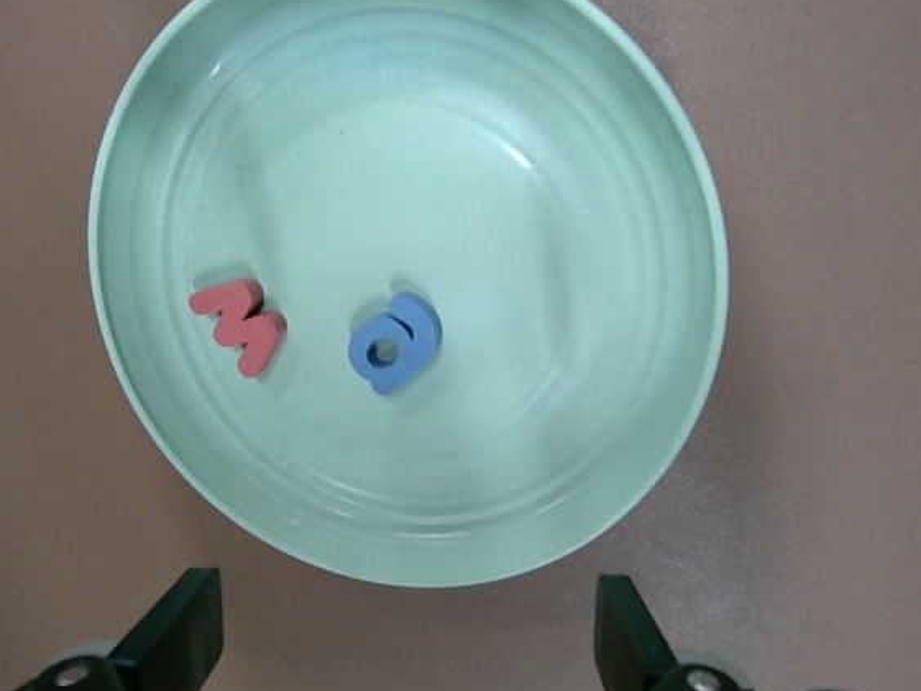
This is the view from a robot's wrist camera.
Distance from the claw tips to the blue rounded letter @ (393, 342) is estimated at nine centimetres.
